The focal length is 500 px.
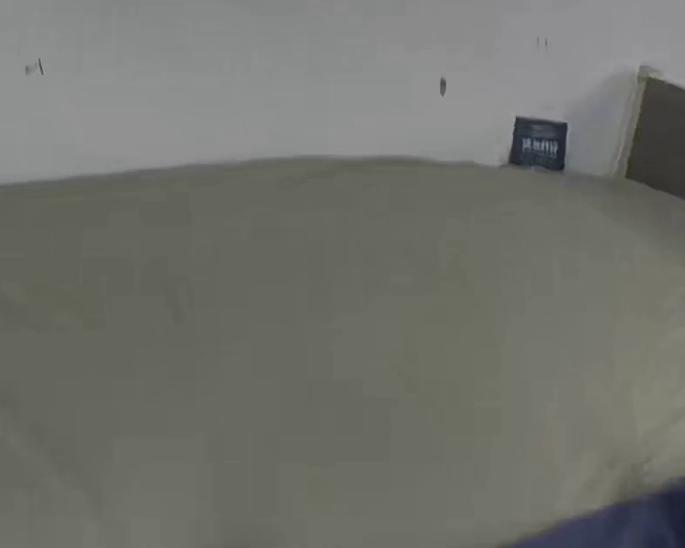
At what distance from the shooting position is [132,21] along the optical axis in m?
0.97

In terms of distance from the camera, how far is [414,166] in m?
1.12

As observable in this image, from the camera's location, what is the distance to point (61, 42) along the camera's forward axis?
944 mm

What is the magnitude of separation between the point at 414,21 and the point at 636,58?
68.8 cm

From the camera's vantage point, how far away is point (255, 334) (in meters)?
0.49

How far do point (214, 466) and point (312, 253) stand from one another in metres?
0.38

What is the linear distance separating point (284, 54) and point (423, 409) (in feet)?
3.06

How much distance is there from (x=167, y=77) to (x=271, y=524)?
3.384 feet

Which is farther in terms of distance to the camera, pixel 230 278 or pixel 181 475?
pixel 230 278

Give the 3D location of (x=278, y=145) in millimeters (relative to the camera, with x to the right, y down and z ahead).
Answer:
(-150, -314, 1167)

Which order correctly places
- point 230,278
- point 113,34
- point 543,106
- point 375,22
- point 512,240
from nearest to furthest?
point 230,278 < point 512,240 < point 113,34 < point 375,22 < point 543,106

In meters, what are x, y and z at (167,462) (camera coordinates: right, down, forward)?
(-0.132, 0.140, 0.338)

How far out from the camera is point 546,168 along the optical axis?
1.28 meters

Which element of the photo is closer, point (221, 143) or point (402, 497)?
point (402, 497)

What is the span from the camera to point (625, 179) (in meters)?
1.23

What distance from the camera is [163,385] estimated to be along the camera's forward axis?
41.3cm

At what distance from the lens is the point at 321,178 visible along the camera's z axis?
38.62 inches

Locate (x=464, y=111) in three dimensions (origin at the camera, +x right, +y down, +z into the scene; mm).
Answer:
(314, -424, 1226)

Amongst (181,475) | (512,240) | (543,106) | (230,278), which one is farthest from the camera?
(543,106)

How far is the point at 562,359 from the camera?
49.9 cm

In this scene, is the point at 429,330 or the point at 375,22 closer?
the point at 429,330

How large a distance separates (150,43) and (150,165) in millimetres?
293

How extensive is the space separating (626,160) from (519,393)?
1.16m
